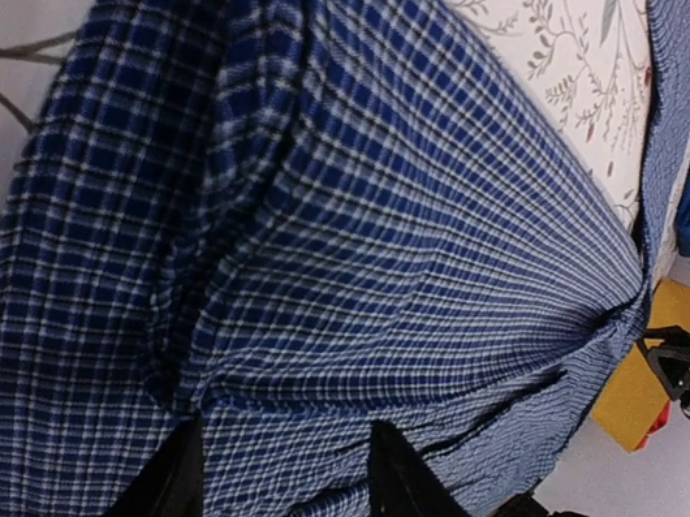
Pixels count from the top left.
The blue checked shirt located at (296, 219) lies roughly five centimetres from the fingertips.
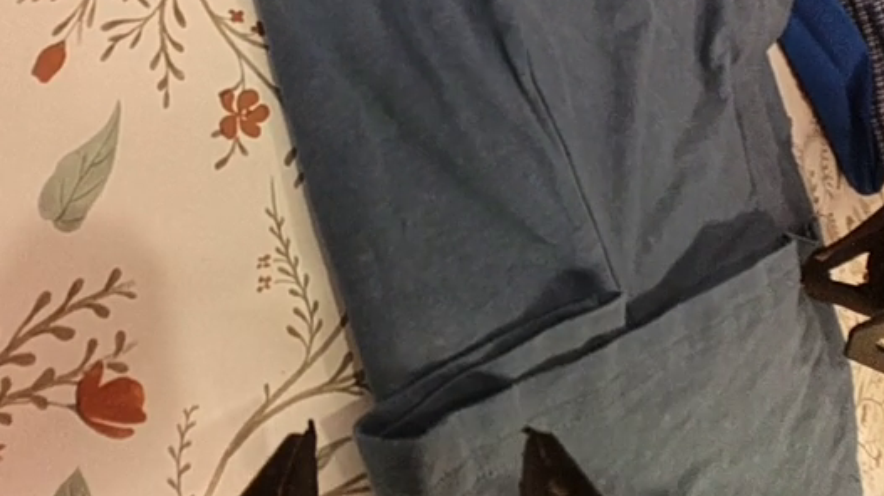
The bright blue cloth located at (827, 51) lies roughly thirty-six centimetres from the fingertips.
